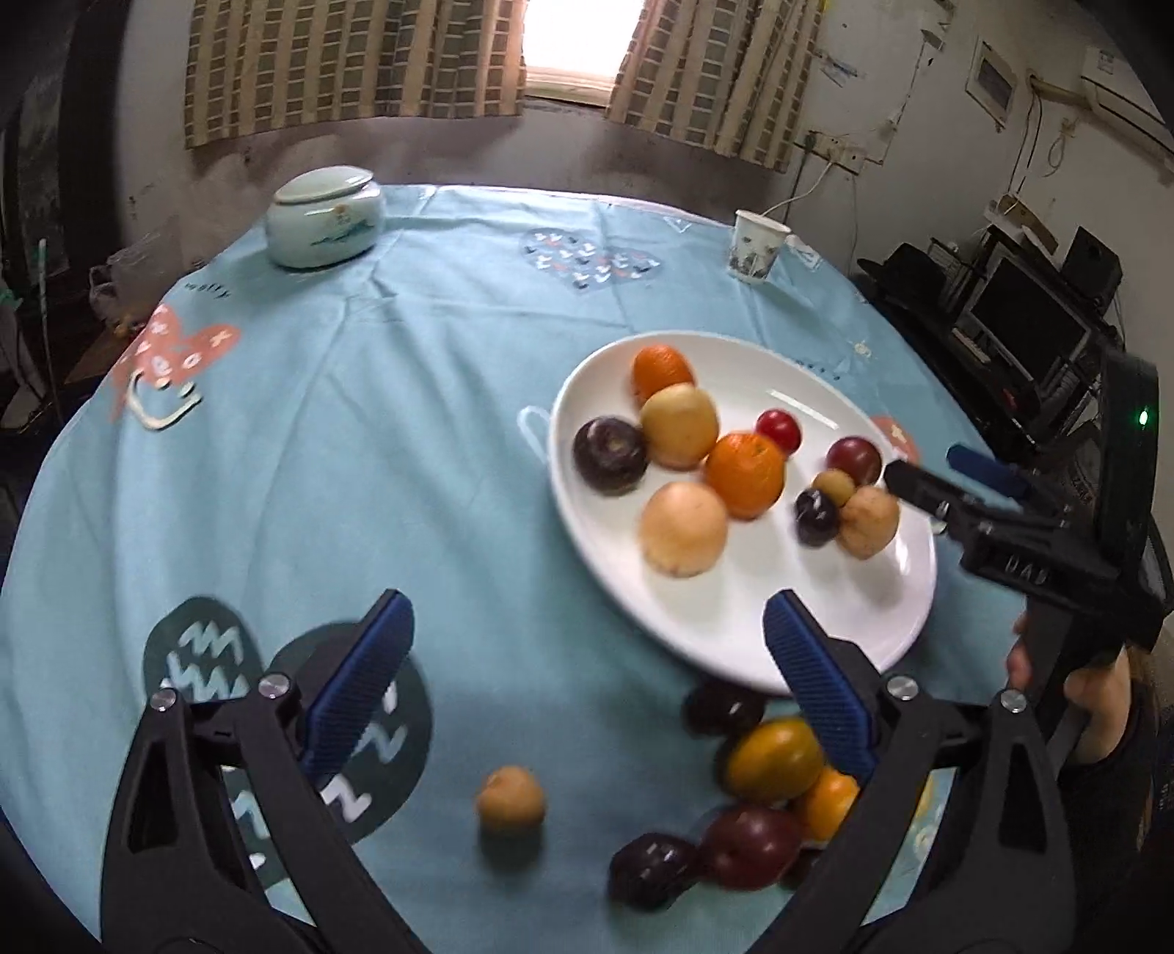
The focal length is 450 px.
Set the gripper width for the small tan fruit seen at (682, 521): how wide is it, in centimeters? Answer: 4.2 centimeters
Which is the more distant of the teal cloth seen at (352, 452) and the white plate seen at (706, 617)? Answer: the teal cloth
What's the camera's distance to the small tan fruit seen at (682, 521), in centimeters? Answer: 20.1 centimeters
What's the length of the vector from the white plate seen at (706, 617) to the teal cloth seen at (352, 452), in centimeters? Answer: 20.8 centimeters
